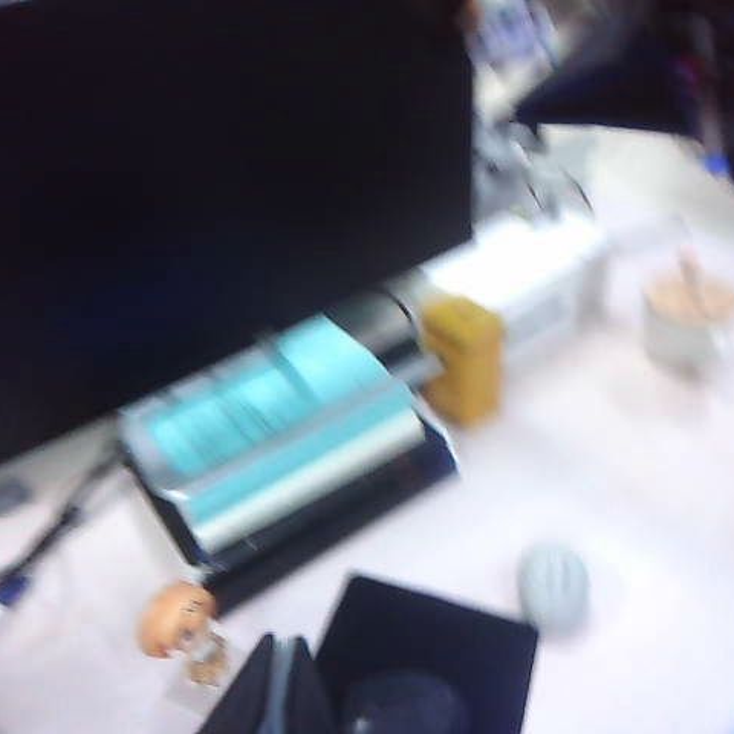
Operator: Find the distance between the mouse at column 554, row 580 and the camera. Roughly is fine.
Robot: Depth: 23 in.
Operator: How wide should I open the fingers to get around the mouse at column 554, row 580? Roughly is fine.
Robot: Just about 2 in.
